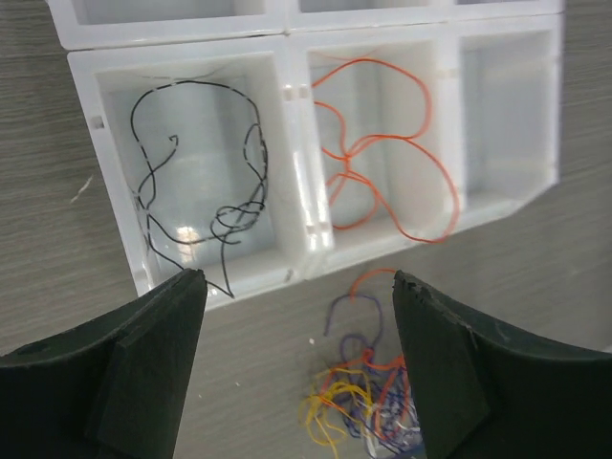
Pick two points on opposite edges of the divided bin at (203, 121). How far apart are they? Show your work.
Physical size ≈ 16.4 cm
Edge pixels: (176, 45), (218, 285)
Size in the image = √((218 − 176)² + (285 − 45)²) = 244 px
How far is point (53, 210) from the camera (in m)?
0.266
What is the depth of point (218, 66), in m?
0.238
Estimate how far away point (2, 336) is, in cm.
27.0
